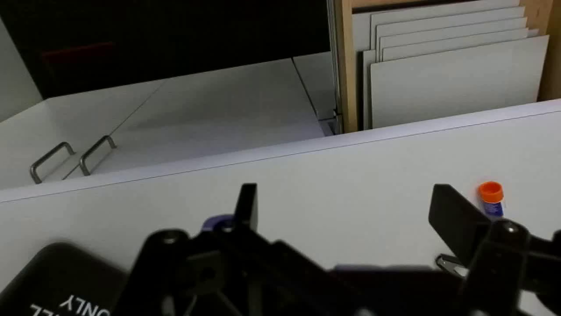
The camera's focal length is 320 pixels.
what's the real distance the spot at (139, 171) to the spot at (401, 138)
36.4 cm.
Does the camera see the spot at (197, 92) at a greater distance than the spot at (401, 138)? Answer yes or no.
Yes.
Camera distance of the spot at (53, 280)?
43.2 cm.
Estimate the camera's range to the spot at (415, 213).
47.5 cm.
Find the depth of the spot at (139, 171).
45.6 cm.
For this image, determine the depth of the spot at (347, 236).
48.7 cm.
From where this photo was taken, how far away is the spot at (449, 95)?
53.9 cm.
